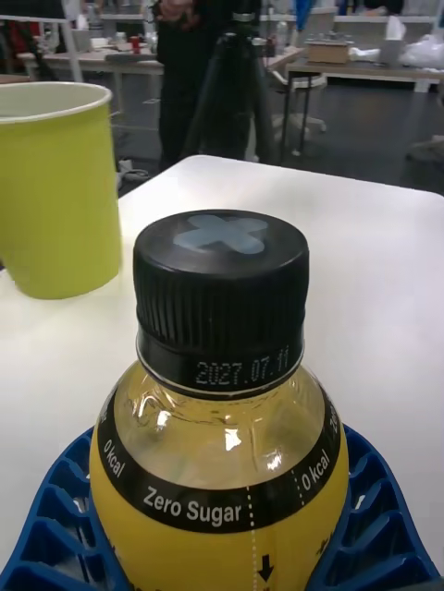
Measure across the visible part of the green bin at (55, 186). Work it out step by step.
Actual size: about 28.4 cm
Opposite edges: (61, 82), (61, 298)
Size in the image = 298 - 82 = 216 px
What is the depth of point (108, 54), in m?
2.348
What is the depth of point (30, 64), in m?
2.541
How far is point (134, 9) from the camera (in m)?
3.022
